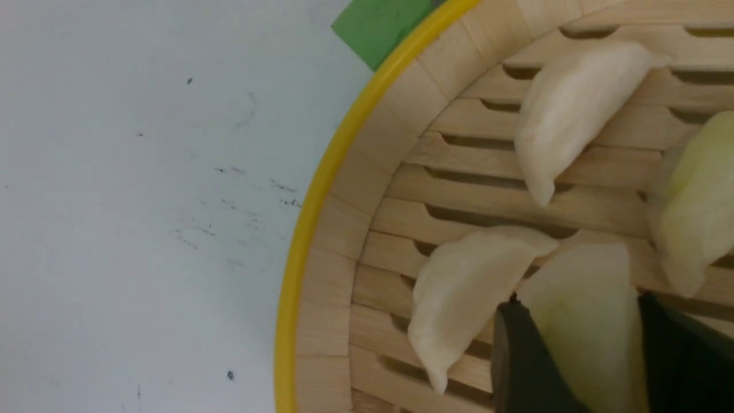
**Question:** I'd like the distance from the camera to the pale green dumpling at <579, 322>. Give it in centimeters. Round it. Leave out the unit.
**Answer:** 11

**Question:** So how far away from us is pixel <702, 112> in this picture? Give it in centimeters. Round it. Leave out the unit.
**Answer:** 15

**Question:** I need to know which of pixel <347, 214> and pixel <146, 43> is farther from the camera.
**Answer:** pixel <146, 43>

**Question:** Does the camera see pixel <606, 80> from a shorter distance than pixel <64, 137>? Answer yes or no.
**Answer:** Yes

